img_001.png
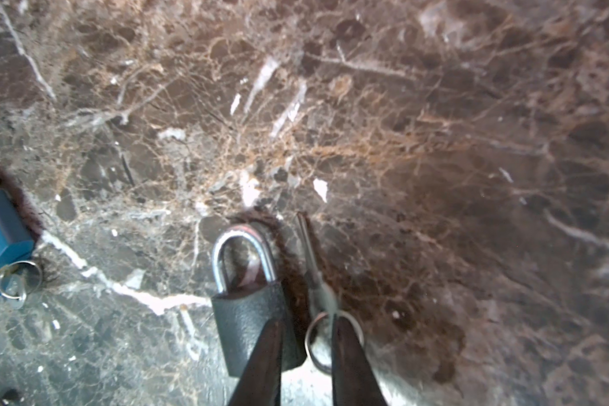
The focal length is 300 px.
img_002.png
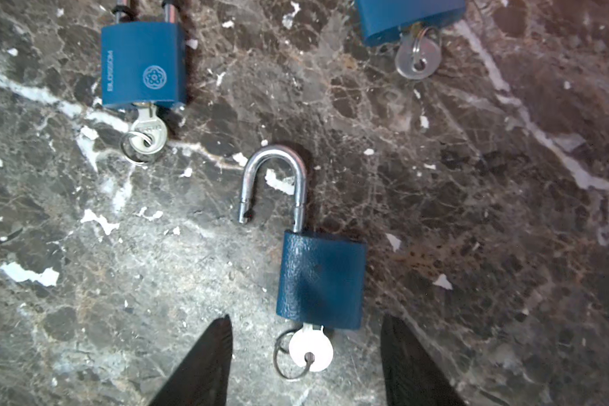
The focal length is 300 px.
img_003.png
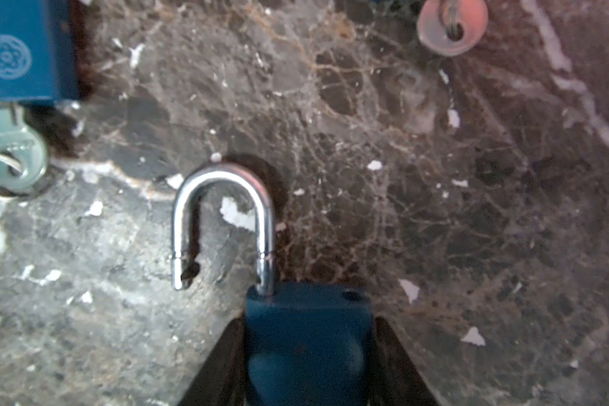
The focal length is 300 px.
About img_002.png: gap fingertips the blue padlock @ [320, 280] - 3.3cm.
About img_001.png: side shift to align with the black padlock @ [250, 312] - 1.8cm left.
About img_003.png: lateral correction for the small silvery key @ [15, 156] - Left.
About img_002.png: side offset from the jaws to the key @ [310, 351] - 0.4cm right.
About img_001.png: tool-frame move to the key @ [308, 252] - 0.3cm right, 1.0cm up and 2.4cm forward.
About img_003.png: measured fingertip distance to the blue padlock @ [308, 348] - 1.3cm.
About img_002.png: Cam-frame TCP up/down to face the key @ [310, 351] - Down.
